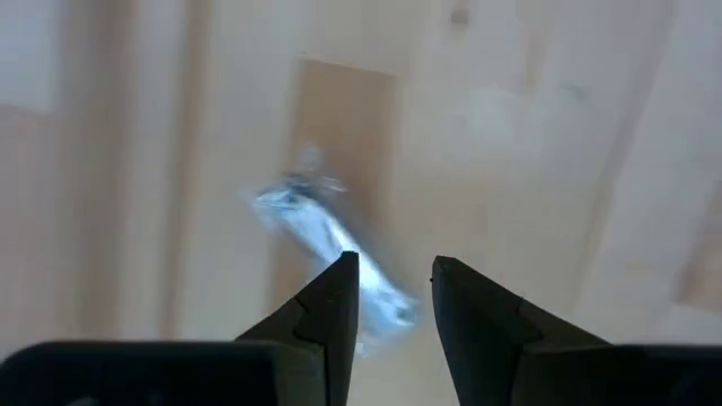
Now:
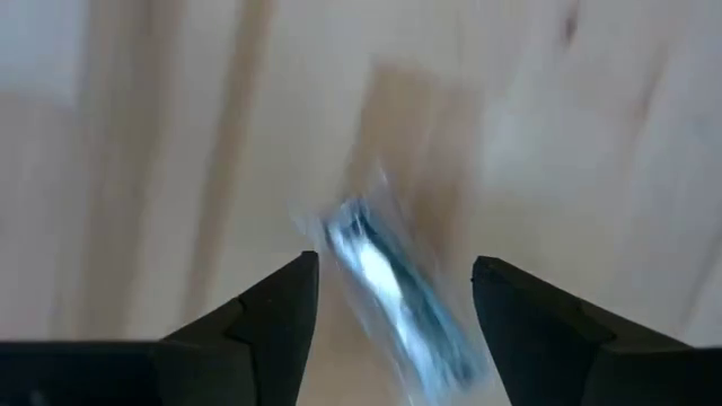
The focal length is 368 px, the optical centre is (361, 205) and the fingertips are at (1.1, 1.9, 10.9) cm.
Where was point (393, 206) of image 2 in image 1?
[328, 181]
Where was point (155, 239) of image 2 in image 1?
[132, 228]
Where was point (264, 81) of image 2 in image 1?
[210, 80]
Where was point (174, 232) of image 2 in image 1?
[148, 221]
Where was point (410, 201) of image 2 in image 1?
[341, 174]
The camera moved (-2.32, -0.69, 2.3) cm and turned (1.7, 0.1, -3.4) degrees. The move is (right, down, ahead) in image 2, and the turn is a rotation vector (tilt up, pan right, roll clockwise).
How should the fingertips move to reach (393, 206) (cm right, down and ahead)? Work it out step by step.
Same point in image 1: (328, 181)
Lens distortion: small
Corrected for the turn = (328, 181) rotated by (-1.7, -0.1, 3.4) degrees = (329, 190)
Parallax in x = 329 - 393 = -64 px
Pixels from centre = 329 - 361 = -32 px
Depth = (focal length * move right - pixels from centre * move ahead) / parallax = (368 * (-2.32) - (-32) * 2.3) / (-64) = (-853.76 - (-73.6)) / (-64) = -780.16 / (-64) = 12.2 cm
Right of the camera = (x - centre x) * depth / focal length = (393 - 361) * 12.2 / 368 = 1.1 cm
Down from the camera = (y - centre y) * depth / focal length = (206 - 205) * 12.2 / 368 = 0.0 cm
From the fingertips = (right, down, depth) - fingertips = (1.1, 0.0, 12.2) - (1.1, 1.9, 10.9) = (0.0, -1.9, 1.3) cm
Between the fingers? no
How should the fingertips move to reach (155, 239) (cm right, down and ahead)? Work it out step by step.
Same point in image 1: (132, 228)
Lens distortion: small
Corrected for the turn = (132, 228) rotated by (-1.7, -0.1, 3.4) degrees = (129, 225)
Parallax in x = 129 - 155 = -26 px
Pixels from centre = 129 - 361 = -232 px
Depth = (focal length * move right - pixels from centre * move ahead) / parallax = (368 * (-2.32) - (-232) * 2.3) / (-26) = (-853.76 - (-533.6)) / (-26) = -320.16 / (-26) = 12.3 cm
Right of the camera = (x - centre x) * depth / focal length = (155 - 361) * 12.3 / 368 = -6.9 cm
Down from the camera = (y - centre y) * depth / focal length = (239 - 205) * 12.3 / 368 = 1.1 cm
From the fingertips = (right, down, depth) - fingertips = (-6.9, 1.1, 12.3) - (1.1, 1.9, 10.9) = (-8.0, -0.8, 1.4) cm
Between the fingers? no
